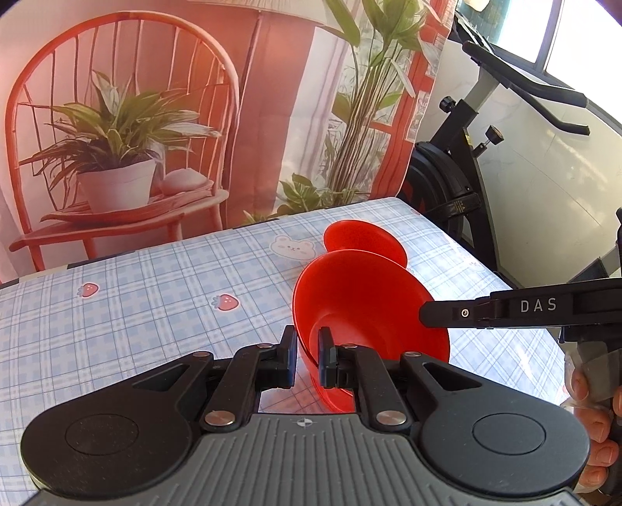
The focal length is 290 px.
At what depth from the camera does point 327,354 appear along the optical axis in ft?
0.35

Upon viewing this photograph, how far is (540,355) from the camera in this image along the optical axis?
13.95 inches

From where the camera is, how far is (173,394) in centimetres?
6.6

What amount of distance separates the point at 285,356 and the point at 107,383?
0.768ft

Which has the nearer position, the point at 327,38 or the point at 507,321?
the point at 507,321

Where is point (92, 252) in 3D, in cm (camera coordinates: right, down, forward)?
(-40.8, -2.1, 45.0)

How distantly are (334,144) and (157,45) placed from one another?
428mm

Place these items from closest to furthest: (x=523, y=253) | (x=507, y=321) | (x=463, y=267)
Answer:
(x=507, y=321)
(x=463, y=267)
(x=523, y=253)

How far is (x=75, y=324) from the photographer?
0.814ft

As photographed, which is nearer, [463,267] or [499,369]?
[499,369]

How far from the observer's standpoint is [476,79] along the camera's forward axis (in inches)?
30.51

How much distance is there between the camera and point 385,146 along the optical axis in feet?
2.20

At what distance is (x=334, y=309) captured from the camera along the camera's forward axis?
0.20 m

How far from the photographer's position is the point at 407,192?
2.915 ft

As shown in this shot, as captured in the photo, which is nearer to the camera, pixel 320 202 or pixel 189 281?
pixel 189 281

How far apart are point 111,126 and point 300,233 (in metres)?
0.35

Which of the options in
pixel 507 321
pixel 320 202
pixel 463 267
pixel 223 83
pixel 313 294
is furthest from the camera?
pixel 320 202

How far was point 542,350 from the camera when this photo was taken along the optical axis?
36.3cm

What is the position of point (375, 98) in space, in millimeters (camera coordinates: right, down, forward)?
(157, -363, 555)

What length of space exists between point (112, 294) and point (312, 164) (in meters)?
0.49

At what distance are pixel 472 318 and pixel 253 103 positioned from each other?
1.521 feet

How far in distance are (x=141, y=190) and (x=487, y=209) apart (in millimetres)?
832

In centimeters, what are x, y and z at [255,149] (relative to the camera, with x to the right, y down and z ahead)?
(-9.5, -21.6, 52.2)
